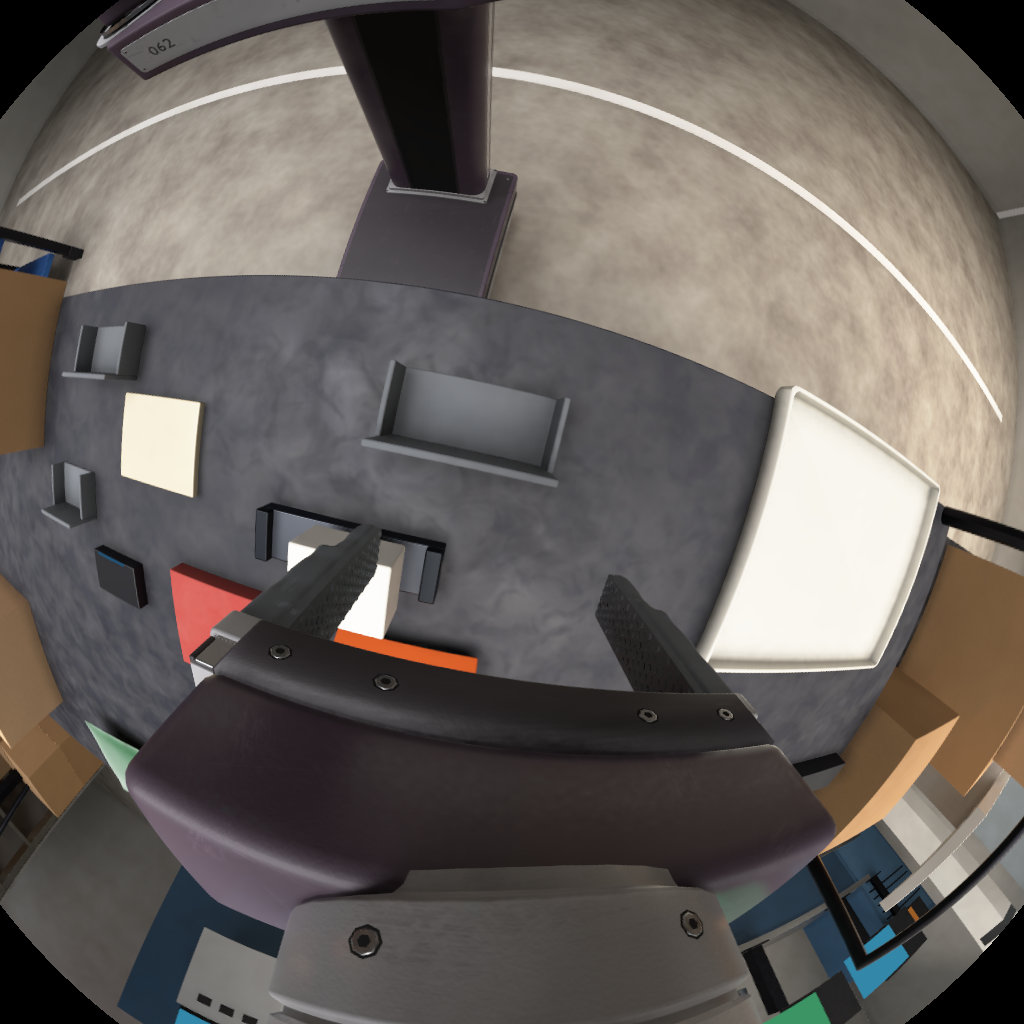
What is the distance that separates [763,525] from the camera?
1.173ft

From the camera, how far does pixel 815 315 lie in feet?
3.62

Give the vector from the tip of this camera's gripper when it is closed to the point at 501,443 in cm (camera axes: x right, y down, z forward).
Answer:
(0.0, -8.8, 14.1)

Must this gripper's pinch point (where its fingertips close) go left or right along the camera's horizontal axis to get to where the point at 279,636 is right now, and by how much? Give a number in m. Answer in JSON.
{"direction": "left", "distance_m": 0.036}

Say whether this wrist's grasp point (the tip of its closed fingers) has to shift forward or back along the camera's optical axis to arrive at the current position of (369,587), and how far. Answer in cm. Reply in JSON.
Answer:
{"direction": "forward", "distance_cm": 7.2}

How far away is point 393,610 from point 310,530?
0.301ft

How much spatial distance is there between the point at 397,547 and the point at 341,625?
7.4 cm

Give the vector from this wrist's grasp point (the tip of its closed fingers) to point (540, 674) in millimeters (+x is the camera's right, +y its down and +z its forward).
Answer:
(39, 142, 204)

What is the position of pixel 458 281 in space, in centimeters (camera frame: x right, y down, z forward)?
(-13.1, -56.3, 83.0)

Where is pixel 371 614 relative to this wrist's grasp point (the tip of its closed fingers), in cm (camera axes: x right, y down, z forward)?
(-9.1, 4.3, 7.7)

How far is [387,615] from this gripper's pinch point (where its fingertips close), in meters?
0.13

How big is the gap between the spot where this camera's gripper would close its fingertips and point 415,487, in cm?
17.7

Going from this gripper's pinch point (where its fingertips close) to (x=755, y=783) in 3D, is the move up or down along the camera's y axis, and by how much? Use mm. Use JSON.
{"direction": "down", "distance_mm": 18}

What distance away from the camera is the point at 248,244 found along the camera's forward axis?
936 millimetres

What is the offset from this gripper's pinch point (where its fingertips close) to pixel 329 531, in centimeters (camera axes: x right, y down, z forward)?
(-13.5, -1.5, 10.2)

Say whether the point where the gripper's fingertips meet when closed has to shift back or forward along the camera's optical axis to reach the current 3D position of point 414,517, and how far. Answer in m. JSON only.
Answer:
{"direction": "forward", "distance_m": 0.157}

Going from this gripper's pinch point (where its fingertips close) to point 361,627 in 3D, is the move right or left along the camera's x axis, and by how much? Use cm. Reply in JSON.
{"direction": "left", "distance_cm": 10.1}

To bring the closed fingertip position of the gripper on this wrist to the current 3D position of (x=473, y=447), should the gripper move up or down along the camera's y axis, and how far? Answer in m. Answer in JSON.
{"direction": "up", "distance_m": 0.084}

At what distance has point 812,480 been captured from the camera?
350 mm

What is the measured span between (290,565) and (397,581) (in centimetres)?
8.4
